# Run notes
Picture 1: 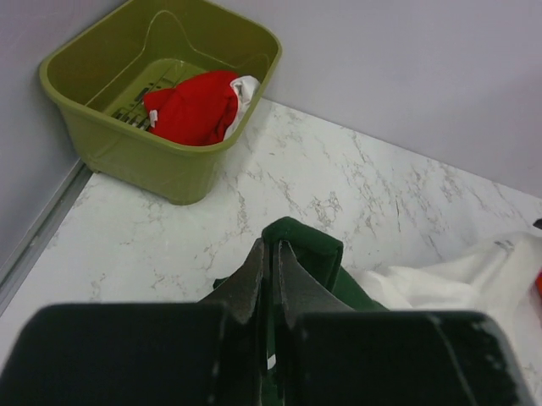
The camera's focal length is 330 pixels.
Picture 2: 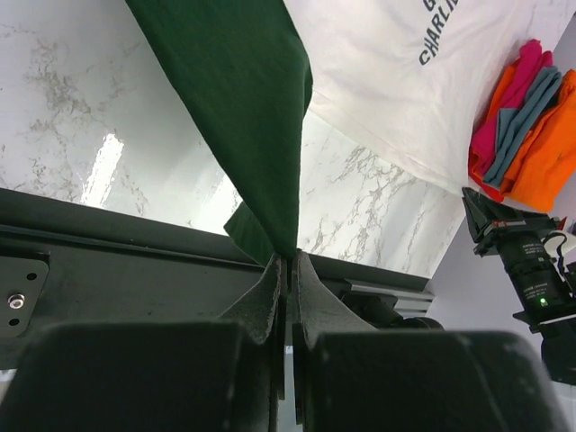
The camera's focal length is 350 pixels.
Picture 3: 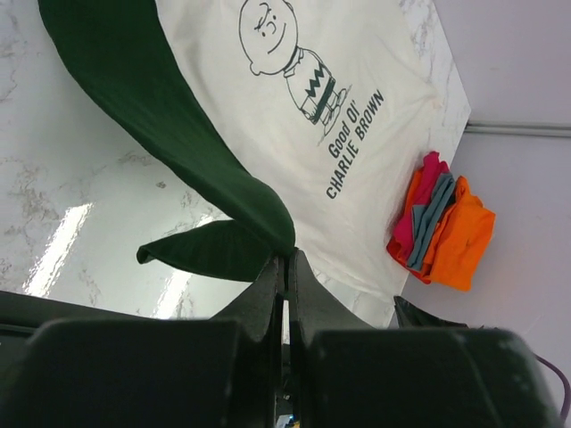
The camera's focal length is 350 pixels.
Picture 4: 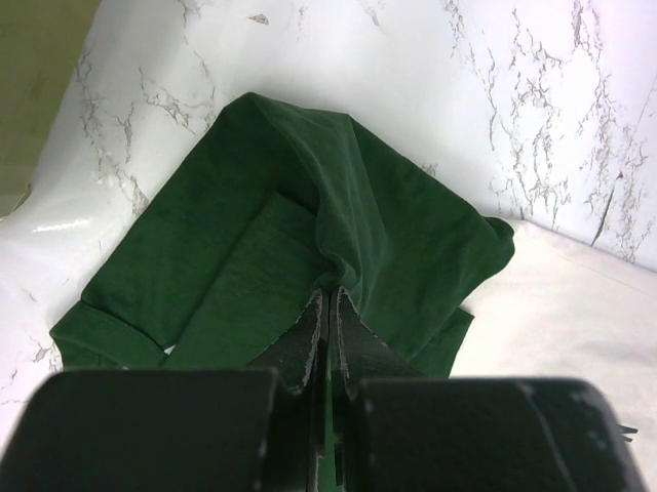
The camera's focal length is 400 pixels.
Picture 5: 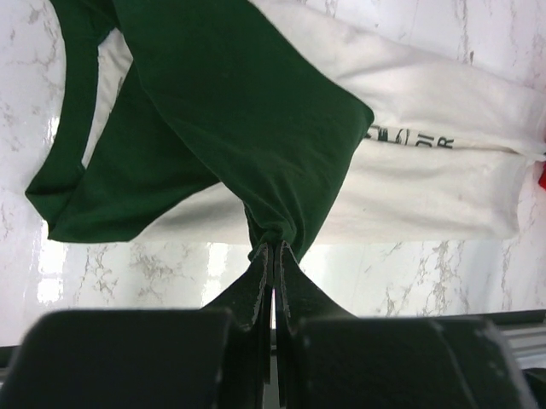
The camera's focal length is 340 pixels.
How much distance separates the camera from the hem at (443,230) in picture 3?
69.4 cm

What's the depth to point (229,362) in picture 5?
3.9 cm

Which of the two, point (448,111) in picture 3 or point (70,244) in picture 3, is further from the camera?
point (448,111) in picture 3

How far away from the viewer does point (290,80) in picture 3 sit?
46.0 cm

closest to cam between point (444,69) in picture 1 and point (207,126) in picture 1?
point (207,126) in picture 1

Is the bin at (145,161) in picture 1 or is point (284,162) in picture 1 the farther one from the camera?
point (284,162) in picture 1

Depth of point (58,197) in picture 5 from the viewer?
27.1 cm

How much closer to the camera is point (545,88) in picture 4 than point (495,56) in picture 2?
29.6 cm

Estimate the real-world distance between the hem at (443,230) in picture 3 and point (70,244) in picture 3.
63.2 cm

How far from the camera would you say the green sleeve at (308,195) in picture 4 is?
27.5 cm

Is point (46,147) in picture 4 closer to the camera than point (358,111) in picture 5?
yes

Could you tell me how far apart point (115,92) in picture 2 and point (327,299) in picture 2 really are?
24.6 cm

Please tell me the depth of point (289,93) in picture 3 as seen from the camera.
46.4 cm

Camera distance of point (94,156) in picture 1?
50.3 cm

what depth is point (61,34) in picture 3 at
27.5 cm

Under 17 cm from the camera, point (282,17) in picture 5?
no

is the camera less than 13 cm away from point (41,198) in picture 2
no

